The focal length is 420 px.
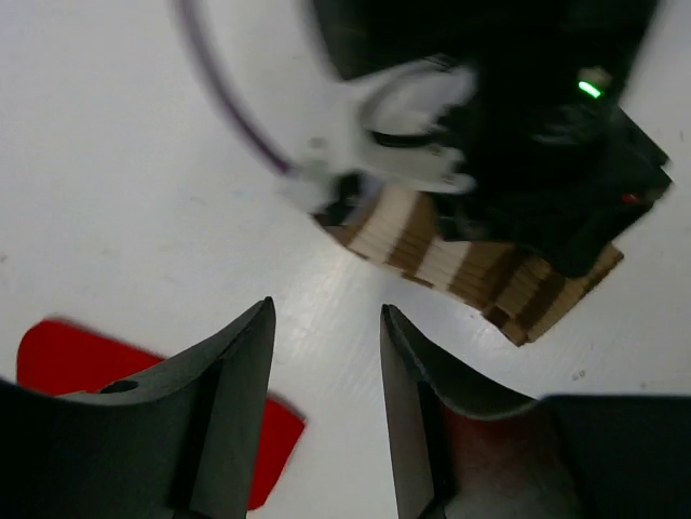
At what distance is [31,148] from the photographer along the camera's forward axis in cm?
33.3

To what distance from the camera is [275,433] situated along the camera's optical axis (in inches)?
12.05

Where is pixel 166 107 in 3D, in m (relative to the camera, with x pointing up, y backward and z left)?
(0.115, -0.311, 0.131)

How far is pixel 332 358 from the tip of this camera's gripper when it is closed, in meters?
0.17

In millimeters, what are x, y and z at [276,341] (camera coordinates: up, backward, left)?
(-59, -315, 50)

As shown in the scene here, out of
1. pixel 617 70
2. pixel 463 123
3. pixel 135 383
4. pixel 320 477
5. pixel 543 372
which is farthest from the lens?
pixel 320 477

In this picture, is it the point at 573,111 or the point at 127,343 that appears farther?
the point at 127,343

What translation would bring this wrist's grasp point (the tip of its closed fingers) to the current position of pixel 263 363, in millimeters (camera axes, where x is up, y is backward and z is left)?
(-14, 18, 19)

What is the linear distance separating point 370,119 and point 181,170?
0.18 meters

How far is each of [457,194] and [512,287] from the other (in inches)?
4.23

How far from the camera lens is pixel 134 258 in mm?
328

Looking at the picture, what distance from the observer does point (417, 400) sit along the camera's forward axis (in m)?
0.08

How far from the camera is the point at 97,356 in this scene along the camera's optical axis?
336mm

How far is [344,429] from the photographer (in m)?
0.31

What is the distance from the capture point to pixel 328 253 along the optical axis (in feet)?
0.99

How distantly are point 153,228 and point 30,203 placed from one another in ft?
0.36

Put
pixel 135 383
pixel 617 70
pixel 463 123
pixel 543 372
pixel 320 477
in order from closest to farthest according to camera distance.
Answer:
pixel 135 383
pixel 617 70
pixel 463 123
pixel 543 372
pixel 320 477

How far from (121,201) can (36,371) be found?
16.0 cm

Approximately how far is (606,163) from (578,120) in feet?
0.10

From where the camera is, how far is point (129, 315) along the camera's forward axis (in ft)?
1.09

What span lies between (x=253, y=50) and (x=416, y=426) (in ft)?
0.96

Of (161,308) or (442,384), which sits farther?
(161,308)

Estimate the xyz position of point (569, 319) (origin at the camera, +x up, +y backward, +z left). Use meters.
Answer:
(-0.038, -0.279, -0.150)

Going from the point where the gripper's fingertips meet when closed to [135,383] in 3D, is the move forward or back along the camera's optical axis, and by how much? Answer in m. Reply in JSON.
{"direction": "back", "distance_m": 0.072}

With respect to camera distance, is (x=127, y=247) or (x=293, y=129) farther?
(x=127, y=247)

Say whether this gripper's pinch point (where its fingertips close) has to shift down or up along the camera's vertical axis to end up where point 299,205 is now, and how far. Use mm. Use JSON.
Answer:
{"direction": "up", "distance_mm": 43}

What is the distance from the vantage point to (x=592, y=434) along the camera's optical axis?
3.2 cm
